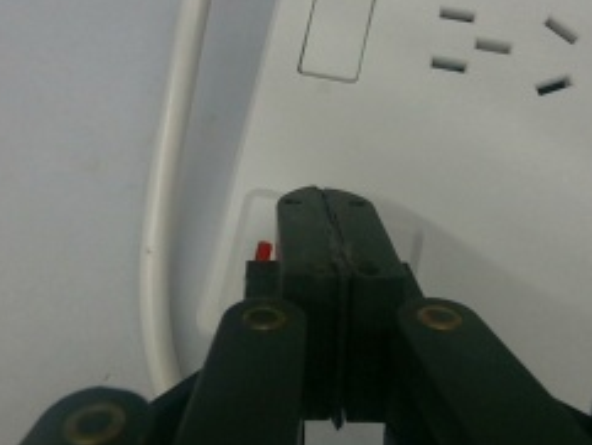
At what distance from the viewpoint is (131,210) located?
0.143 meters

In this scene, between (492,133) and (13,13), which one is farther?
(13,13)

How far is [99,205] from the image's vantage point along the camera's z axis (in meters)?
0.143

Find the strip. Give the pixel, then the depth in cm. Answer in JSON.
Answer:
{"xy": [492, 116], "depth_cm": 11.7}

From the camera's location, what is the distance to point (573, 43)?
0.120 metres

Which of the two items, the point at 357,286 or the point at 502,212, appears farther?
the point at 502,212

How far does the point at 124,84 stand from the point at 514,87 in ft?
0.336

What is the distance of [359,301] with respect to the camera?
75mm

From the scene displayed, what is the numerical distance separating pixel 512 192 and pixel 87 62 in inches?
4.71

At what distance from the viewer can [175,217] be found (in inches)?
5.57

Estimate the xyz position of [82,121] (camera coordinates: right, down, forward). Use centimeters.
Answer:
(-6.1, -2.9, 14.8)

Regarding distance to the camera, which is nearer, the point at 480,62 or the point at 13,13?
the point at 480,62

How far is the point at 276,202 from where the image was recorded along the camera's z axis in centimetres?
11.0

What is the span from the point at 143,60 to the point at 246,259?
0.275 feet

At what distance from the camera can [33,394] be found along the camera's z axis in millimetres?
135

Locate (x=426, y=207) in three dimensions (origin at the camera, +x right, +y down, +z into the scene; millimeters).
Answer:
(27, -3, 114)

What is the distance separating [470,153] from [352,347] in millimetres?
59

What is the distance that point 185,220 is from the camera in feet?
0.464
